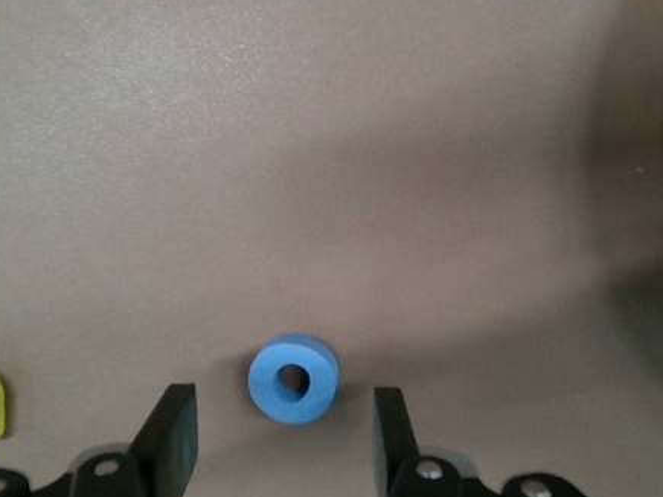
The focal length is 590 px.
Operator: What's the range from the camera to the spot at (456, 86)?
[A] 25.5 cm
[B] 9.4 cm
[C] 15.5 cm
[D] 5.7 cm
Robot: [C] 15.5 cm
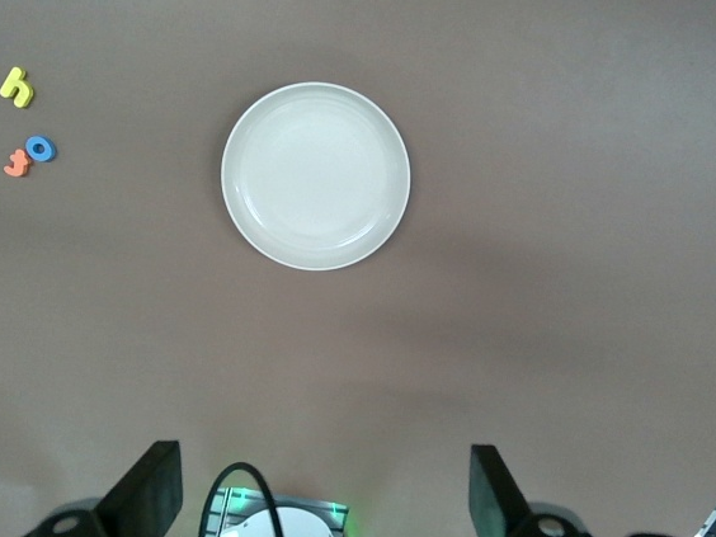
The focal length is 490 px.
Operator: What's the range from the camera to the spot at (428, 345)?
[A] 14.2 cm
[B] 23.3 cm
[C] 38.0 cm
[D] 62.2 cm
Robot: [D] 62.2 cm
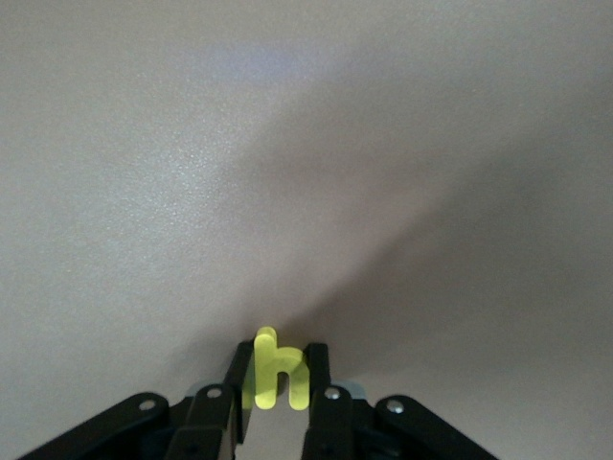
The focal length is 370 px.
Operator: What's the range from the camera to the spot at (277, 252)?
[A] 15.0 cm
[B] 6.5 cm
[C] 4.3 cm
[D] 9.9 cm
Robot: [A] 15.0 cm
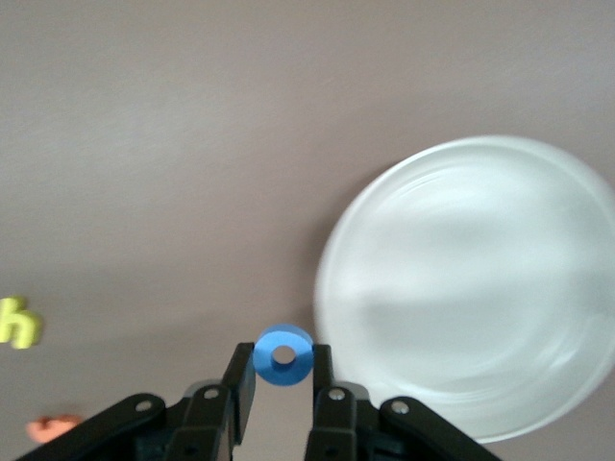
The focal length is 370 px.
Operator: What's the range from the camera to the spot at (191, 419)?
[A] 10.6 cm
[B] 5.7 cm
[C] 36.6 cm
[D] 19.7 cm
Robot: [A] 10.6 cm
